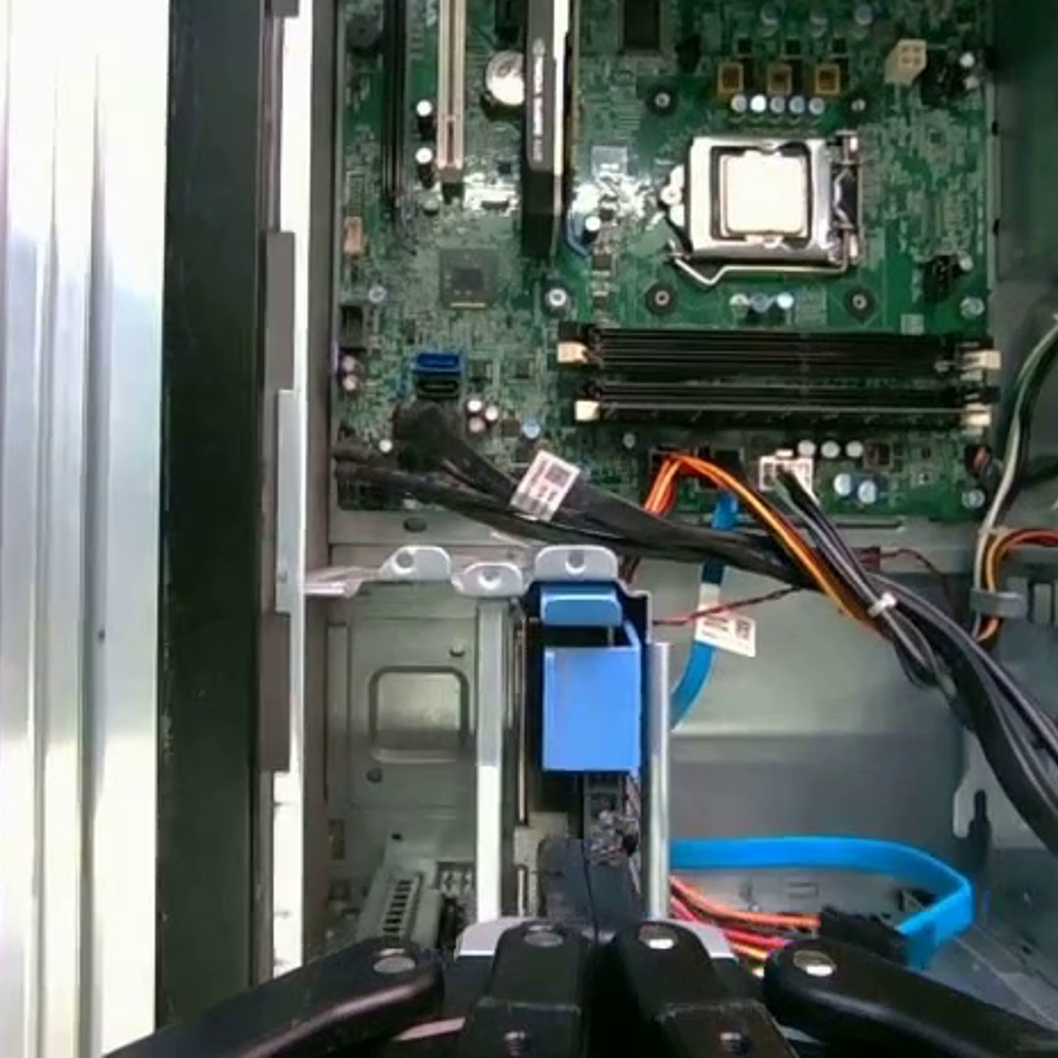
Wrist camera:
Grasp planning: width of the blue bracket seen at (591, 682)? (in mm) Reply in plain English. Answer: Maybe 22 millimeters.
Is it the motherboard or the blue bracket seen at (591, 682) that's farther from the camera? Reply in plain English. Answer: I'd go with the motherboard.
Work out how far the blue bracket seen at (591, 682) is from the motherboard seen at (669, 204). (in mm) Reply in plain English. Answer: Around 211 millimeters, point to point.
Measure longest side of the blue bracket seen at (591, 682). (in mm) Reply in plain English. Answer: 40 millimeters or so.
